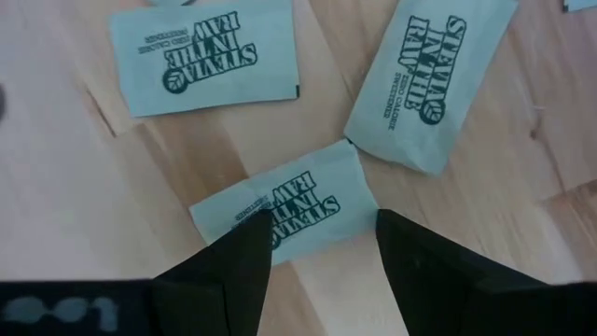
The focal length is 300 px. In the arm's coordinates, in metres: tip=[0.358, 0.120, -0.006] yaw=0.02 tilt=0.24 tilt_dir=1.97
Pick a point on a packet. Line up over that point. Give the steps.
Packet: at (298, 210)
Going straight down, the gripper lands at: (328, 222)
Offset right in the picture: about -0.011 m
Offset up in the picture: about 0.005 m
Picture right, in the arm's axes = (cos(yaw), sin(yaw)) = (cos(0.02), sin(0.02)) = (1.000, 0.020)
Picture up, in the arm's axes = (-sin(yaw), cos(yaw)) = (-0.020, 1.000)
Move = offset right * picture right + offset up * picture up = -0.011 * (1.000, 0.020) + 0.005 * (-0.020, 1.000) = (-0.011, 0.005) m
Target = tip + move = (0.358, 0.120) + (-0.011, 0.005) = (0.347, 0.125) m
Distance to move = sqrt((-0.011)^2 + 0.005^2) = 0.012 m
Lined up before the move (within 0.02 m)? 0.012 < 0.02, so yes
